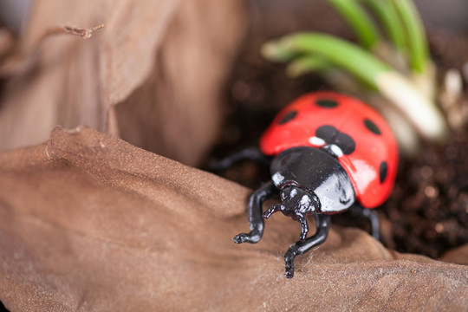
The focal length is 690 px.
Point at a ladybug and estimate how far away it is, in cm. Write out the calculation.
Position in the image: (322, 166)
Edge pixels: (239, 243), (374, 111)
Apparent size = √((374 − 239)² + (243 − 111)²) = 189 px
True size ≈ 4.3 cm
Distance = focal length × true size ÷ apparent size = 690 × 4.3 ÷ 189 = 15.7 cm
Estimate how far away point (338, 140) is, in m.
0.16
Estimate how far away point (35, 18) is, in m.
0.17
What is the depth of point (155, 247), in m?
0.14
